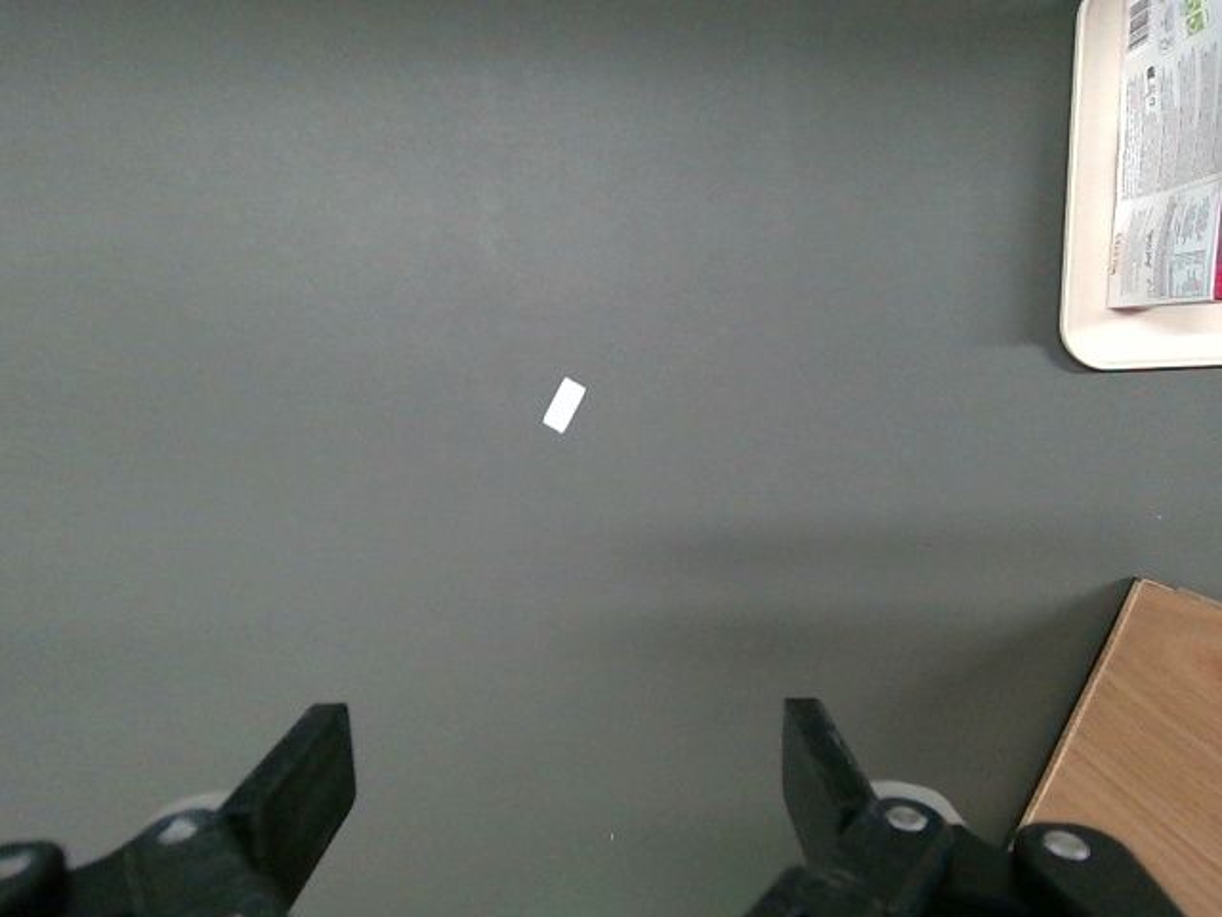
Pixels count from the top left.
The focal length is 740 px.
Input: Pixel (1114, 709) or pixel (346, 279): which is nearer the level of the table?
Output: pixel (346, 279)
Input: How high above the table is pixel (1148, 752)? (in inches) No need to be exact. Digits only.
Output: 3
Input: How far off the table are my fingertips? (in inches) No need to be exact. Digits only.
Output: 16
